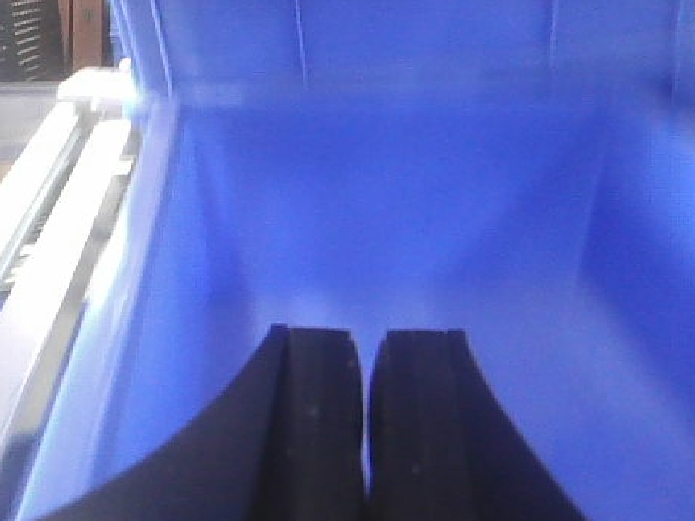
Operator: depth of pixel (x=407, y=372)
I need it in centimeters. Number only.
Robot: 10.3
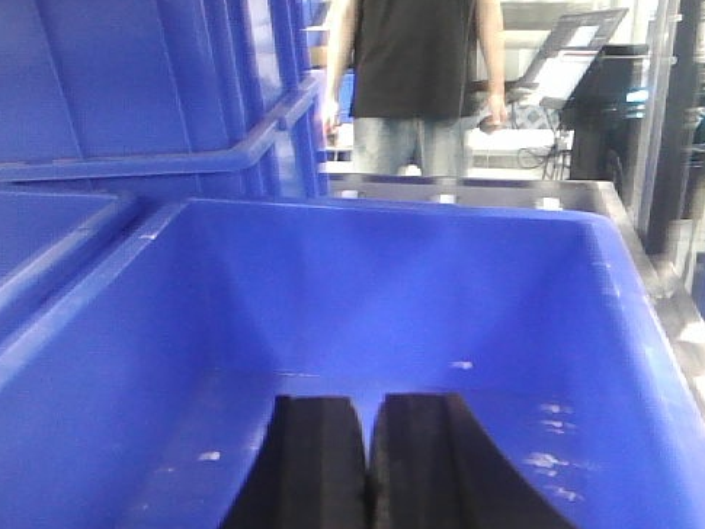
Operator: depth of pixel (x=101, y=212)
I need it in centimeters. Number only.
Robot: 57.1
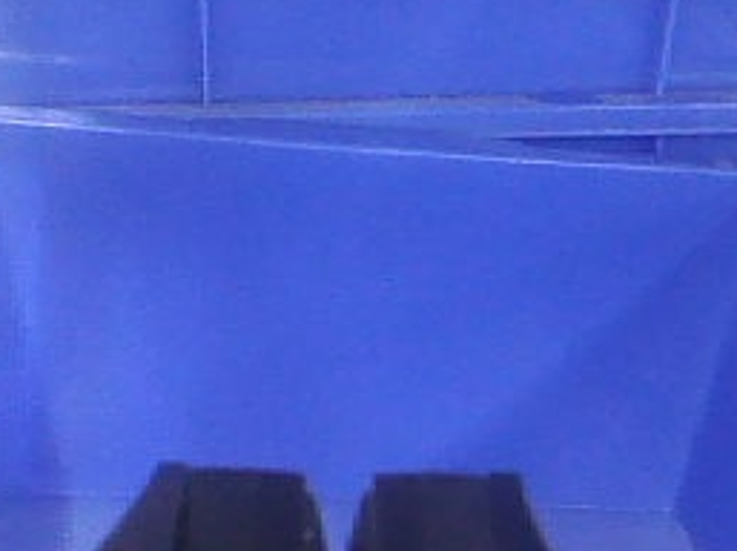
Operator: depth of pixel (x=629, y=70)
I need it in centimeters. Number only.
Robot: 59.6
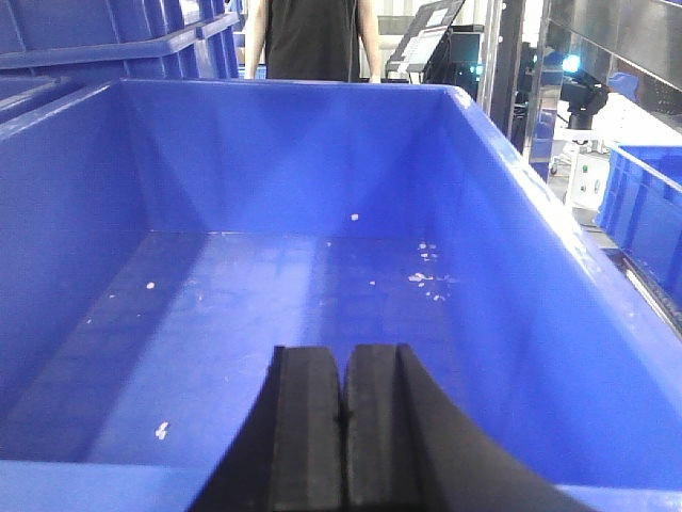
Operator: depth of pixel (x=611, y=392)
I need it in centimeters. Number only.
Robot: 18.3
